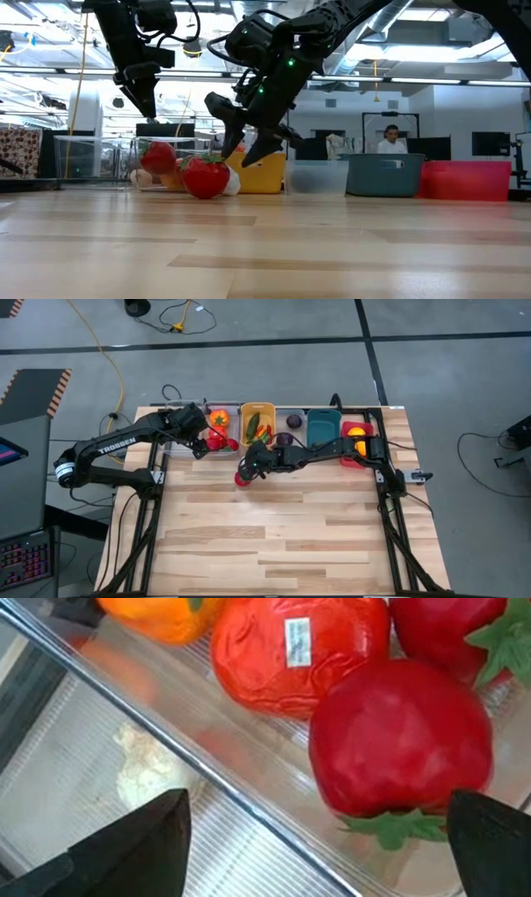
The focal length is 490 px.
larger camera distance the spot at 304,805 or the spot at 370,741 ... the spot at 304,805
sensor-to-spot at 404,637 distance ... 20.7 centimeters
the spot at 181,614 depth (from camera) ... 22.8 centimeters
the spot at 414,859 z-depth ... 24.8 centimeters
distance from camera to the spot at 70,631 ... 27.8 centimeters
